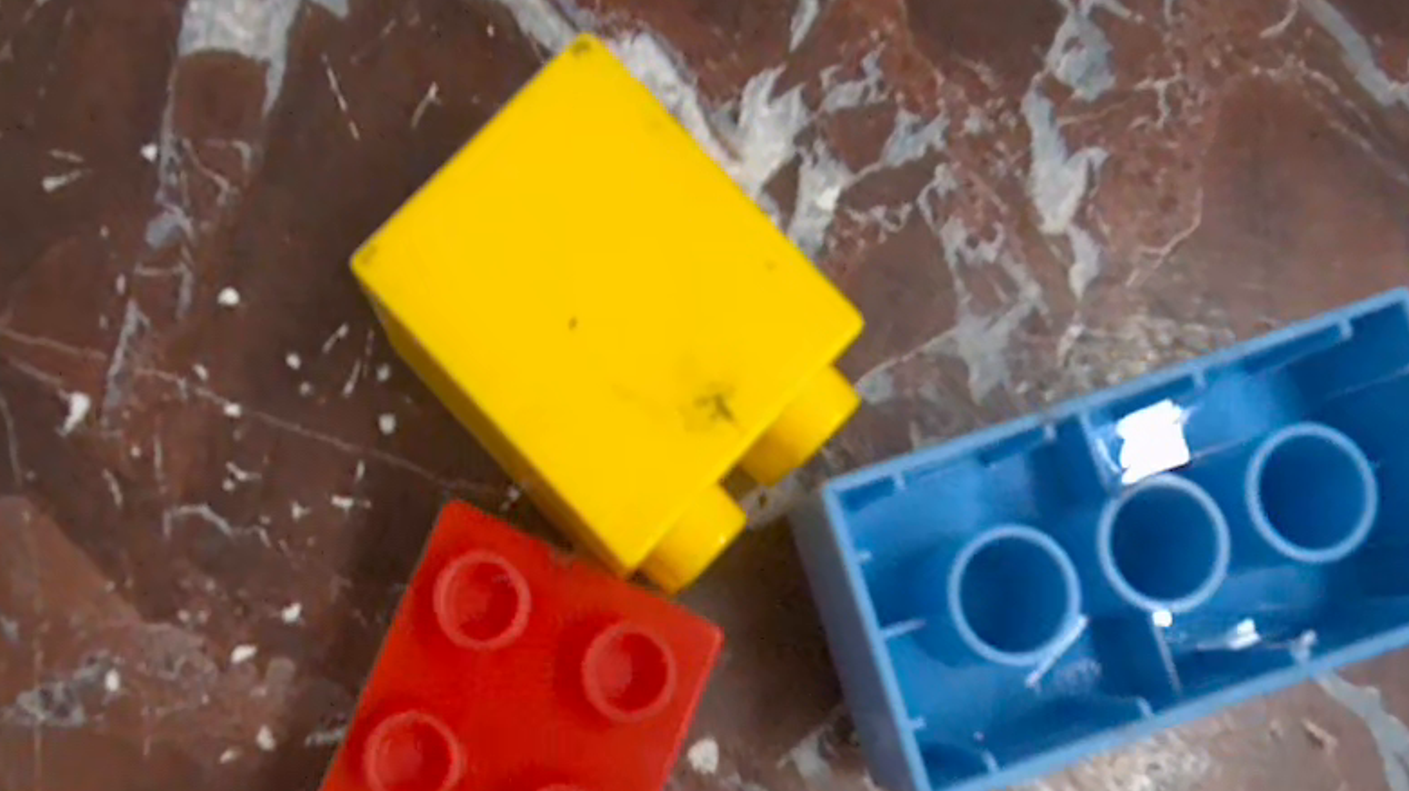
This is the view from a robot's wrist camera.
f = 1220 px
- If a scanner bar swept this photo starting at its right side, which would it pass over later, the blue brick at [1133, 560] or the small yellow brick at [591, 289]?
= the small yellow brick
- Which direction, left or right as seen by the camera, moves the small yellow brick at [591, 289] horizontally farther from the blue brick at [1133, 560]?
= left
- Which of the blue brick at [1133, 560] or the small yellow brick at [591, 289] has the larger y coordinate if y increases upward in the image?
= the small yellow brick
